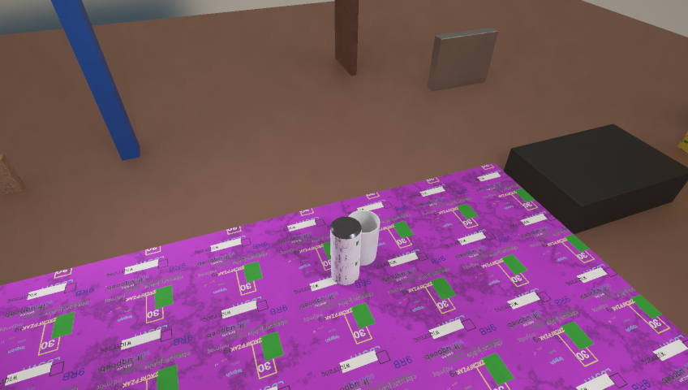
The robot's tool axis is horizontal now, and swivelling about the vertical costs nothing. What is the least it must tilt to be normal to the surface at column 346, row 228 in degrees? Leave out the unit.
90
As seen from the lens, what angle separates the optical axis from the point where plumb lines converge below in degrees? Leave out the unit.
49
